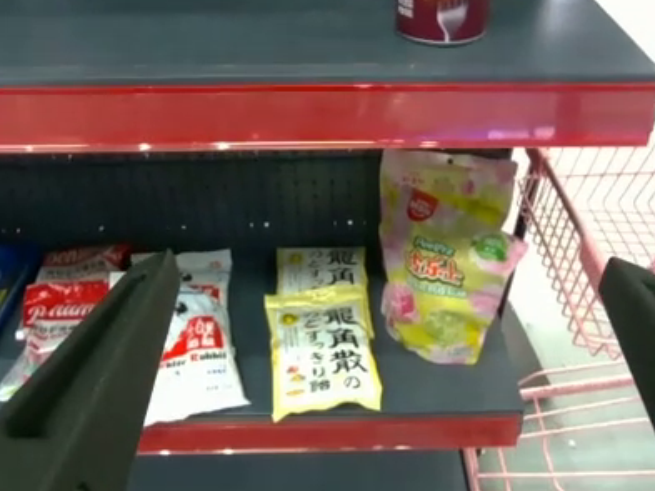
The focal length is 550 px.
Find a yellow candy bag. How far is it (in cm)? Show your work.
Location: (325, 376)
Edges: (273, 356), (369, 347)
Apparent size = √((369 − 273)² + (356 − 347)²) = 96 px
True size ≈ 11.4 cm
Distance = focal length × true size / apparent size = 550 × 11.4 / 96 = 65.3 cm
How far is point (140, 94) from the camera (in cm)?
32.8
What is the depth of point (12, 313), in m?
0.722
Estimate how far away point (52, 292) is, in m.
0.704
